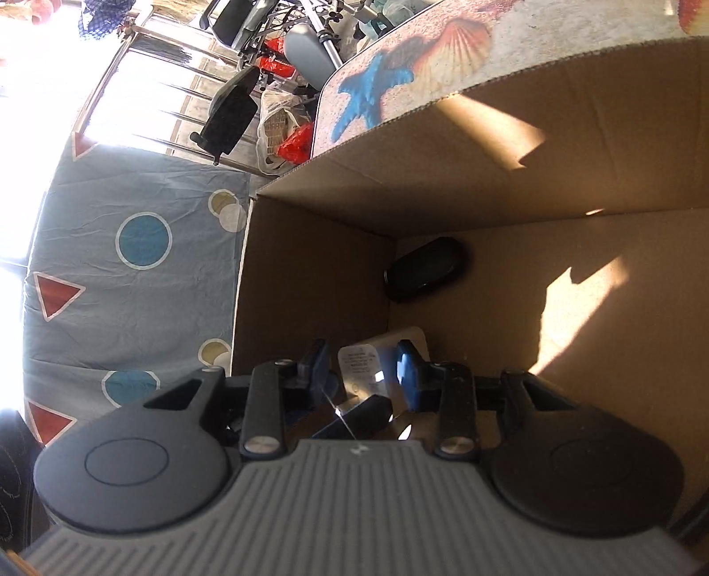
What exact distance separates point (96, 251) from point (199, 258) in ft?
1.403

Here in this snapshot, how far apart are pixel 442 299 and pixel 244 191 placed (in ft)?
4.430

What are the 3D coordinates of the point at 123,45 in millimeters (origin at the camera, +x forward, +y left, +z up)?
(1003, 1127, 1081)

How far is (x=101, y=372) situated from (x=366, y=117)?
120.4 centimetres

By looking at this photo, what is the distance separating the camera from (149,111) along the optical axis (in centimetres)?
115.7

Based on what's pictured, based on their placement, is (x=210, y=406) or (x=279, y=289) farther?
(x=279, y=289)

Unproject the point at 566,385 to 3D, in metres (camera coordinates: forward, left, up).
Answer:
(0.143, -0.110, -0.061)

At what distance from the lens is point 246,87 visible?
900mm

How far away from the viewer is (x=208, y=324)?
3.950 ft

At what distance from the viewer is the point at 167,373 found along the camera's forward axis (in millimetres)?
1055

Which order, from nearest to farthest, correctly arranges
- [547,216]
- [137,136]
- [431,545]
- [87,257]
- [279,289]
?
[431,545] → [547,216] → [279,289] → [87,257] → [137,136]

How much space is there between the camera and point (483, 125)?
0.097 meters

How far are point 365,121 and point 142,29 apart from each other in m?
1.675

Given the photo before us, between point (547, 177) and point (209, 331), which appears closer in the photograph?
point (547, 177)

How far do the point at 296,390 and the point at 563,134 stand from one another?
11.9 centimetres

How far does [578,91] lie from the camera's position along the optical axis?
0.068 m

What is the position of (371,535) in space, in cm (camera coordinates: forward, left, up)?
(3.7, -0.2, -3.8)

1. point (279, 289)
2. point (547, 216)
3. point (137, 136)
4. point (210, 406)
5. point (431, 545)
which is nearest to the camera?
point (431, 545)

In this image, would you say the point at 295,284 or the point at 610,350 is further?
the point at 295,284

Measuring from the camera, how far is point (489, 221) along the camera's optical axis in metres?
0.183

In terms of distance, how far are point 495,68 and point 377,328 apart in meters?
0.216

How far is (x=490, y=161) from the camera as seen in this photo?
0.119 metres

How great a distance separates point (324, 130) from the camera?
0.371 meters
